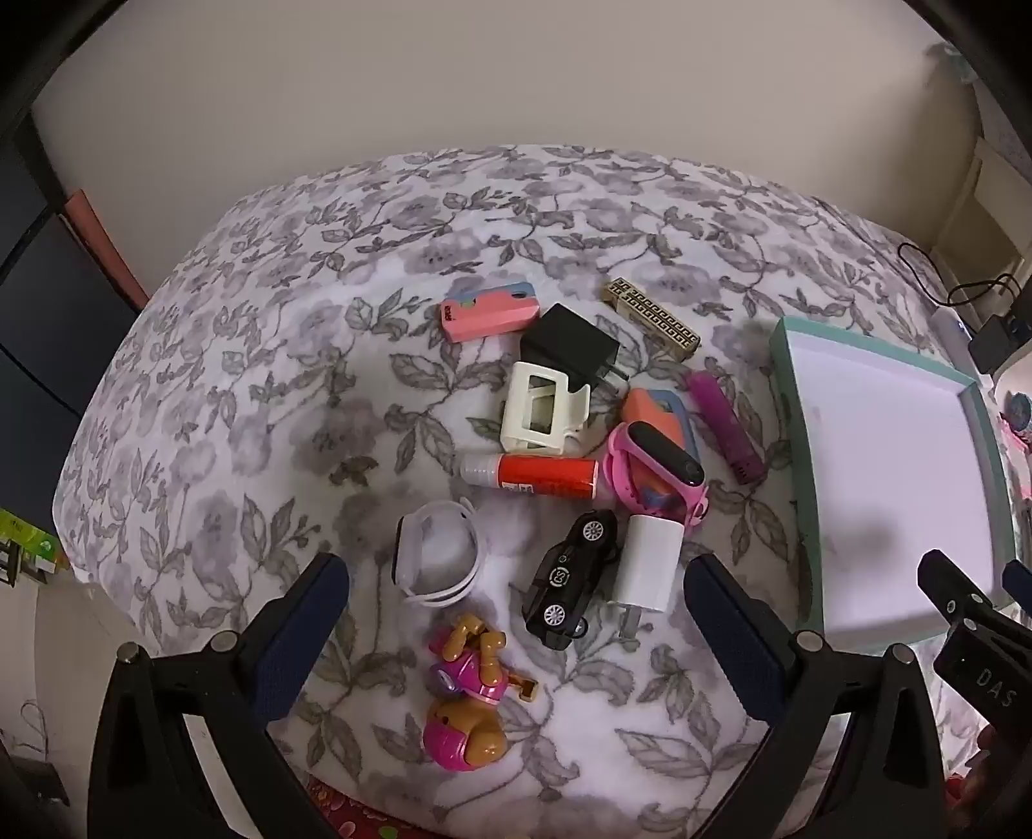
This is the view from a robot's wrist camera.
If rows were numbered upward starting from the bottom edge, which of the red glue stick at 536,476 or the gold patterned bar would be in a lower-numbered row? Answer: the red glue stick
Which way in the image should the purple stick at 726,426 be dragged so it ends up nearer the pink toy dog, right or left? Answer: left
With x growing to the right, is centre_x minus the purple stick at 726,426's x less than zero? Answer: yes
